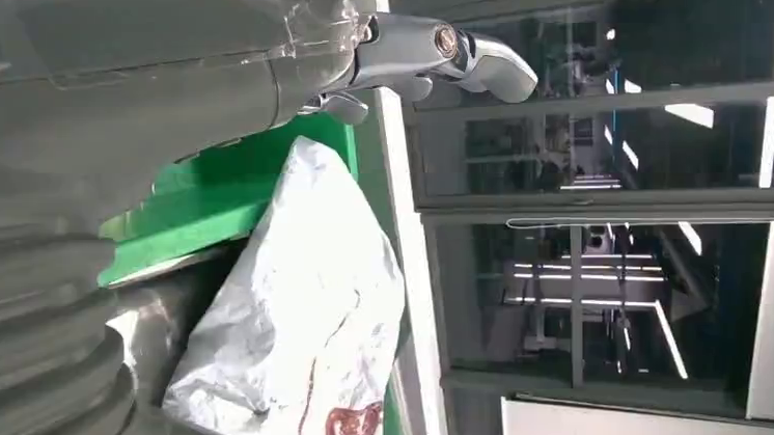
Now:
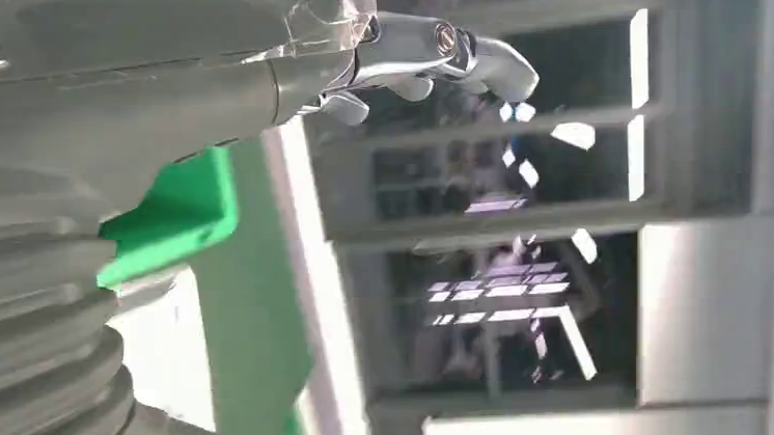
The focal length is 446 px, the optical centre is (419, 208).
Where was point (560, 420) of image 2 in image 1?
[647, 419]
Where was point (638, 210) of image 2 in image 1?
[770, 201]
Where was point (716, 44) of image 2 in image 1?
out of view
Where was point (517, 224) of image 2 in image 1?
[620, 207]
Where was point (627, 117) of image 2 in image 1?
[765, 94]
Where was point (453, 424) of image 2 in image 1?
[533, 407]
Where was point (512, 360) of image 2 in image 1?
[595, 349]
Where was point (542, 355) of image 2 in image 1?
[628, 348]
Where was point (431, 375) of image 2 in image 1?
[509, 353]
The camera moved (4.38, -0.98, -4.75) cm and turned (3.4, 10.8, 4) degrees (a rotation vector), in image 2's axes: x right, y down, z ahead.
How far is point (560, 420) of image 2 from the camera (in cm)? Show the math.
Match in image 1: (647, 419)
Lens distortion: small
Without the rotation = (647, 419) rotated by (-3.4, -10.8, -4) degrees = (568, 422)
Parallax in x = 568 - 560 = 8 px, too small to triangulate
Depth: about 289.3 cm
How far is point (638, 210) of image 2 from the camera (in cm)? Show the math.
Match in image 1: (770, 201)
Lens distortion: small
Without the rotation = (770, 201) rotated by (-3.4, -10.8, -4) degrees = (650, 208)
Parallax in x = 650 - 638 = 12 px
Pixels from centre = 650 - 419 = 231 px
Depth = (focal length * move right - pixels from centre * move ahead) / parallax = (446 * 4.38 - 231 * (-4.75)) / 12 = (1953.48 - (-1097.25)) / 12 = 3050.73 / 12 = 254.2 cm
